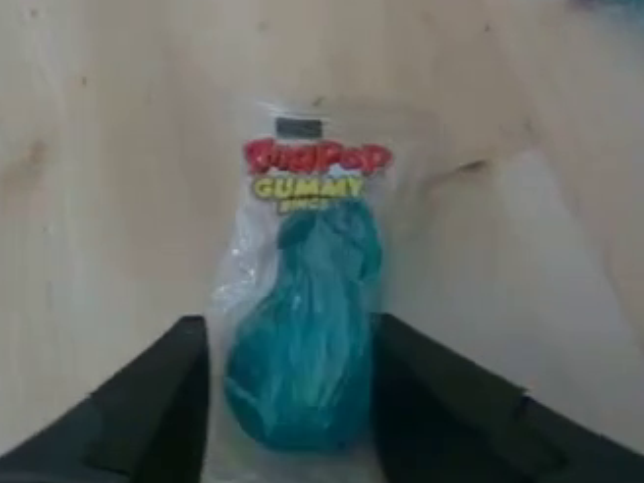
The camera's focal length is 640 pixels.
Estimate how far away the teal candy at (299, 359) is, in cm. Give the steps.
Physical size ~ 3.6 cm
Edge pixels: (292, 449), (313, 211)
Size in the image = sqrt((313 - 292)**2 + (449 - 211)**2) = 239 px
Depth = focal length * physical size / size in the image = 640 * 3.6 / 239 = 9.6 cm
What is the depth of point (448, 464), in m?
0.07
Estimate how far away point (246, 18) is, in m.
0.14
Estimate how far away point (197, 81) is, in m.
0.13
